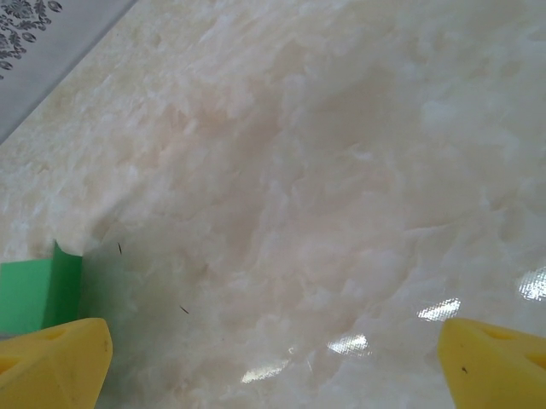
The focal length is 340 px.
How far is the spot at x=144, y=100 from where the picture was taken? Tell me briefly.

Around 13.6 in.

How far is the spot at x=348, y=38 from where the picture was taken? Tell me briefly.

Around 9.6 in.

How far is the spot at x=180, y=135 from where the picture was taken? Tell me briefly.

Around 12.1 in.

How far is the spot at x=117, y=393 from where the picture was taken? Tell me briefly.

Around 10.9 in.

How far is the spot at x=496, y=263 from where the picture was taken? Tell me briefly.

Around 6.7 in.

